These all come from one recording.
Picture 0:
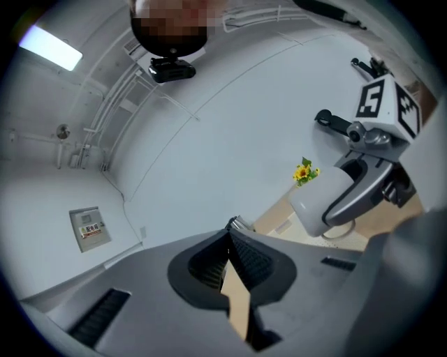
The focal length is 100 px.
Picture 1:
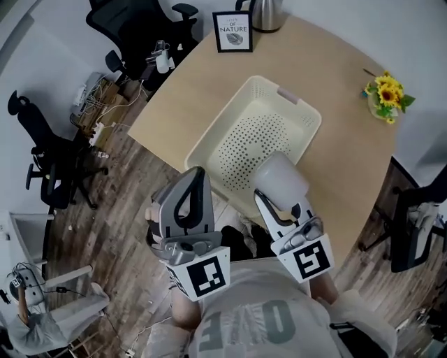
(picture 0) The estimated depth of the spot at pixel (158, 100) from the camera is 1253 mm.
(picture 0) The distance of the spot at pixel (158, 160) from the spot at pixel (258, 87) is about 1556 mm.
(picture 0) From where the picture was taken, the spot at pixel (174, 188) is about 1194 mm away.
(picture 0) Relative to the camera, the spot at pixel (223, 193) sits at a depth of 1085 mm.
